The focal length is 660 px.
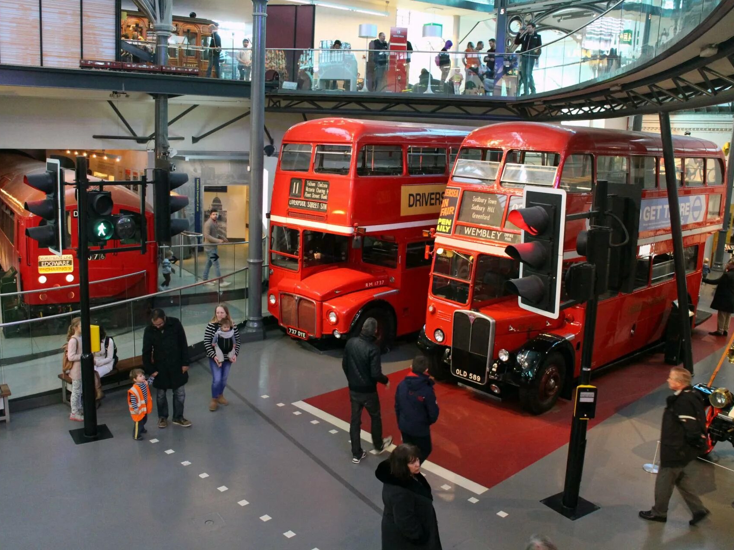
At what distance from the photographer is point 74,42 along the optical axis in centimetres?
1519

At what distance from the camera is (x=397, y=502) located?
487 cm

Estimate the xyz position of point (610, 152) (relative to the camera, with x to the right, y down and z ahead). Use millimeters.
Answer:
(3954, -1996, 10842)

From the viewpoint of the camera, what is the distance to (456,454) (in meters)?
8.77

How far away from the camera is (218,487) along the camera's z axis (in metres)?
7.70

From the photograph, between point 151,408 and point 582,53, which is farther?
point 582,53

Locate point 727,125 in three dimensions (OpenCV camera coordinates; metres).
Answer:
(14.24, -5.92, 26.44)

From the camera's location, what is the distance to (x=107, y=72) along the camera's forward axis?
14848 mm

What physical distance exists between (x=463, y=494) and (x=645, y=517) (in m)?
1.98

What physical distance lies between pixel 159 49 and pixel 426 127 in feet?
24.8

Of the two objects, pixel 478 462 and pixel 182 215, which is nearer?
pixel 478 462

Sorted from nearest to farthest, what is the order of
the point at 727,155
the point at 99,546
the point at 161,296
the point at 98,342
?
1. the point at 99,546
2. the point at 98,342
3. the point at 161,296
4. the point at 727,155

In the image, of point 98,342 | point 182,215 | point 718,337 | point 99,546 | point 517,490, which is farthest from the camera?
point 182,215

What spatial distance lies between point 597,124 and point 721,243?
8139 mm

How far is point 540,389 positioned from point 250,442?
4361mm

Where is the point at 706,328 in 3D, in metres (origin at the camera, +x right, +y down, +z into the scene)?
(7.65, 1.21, 15.08)

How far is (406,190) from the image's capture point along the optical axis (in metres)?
13.0

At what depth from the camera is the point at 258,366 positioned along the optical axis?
38.9ft

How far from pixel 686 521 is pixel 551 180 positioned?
16.1ft

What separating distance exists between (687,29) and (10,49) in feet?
44.6

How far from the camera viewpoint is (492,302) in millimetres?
10775

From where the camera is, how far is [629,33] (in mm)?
11409
